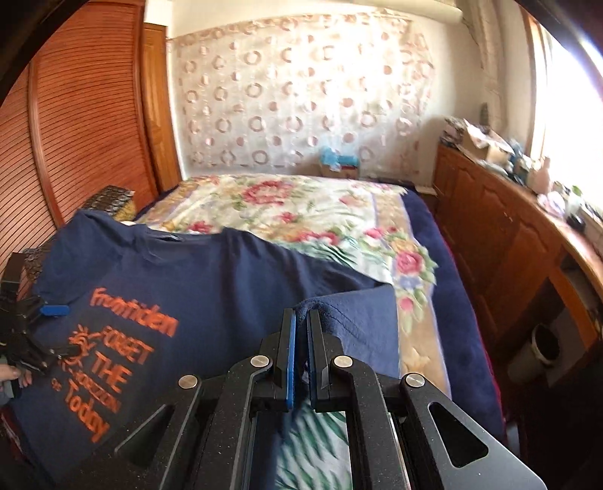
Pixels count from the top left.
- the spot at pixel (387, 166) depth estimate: 1.77 metres
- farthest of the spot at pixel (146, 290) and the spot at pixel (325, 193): the spot at pixel (325, 193)
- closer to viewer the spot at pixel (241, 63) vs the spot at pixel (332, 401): the spot at pixel (332, 401)
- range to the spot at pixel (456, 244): 1.36 metres
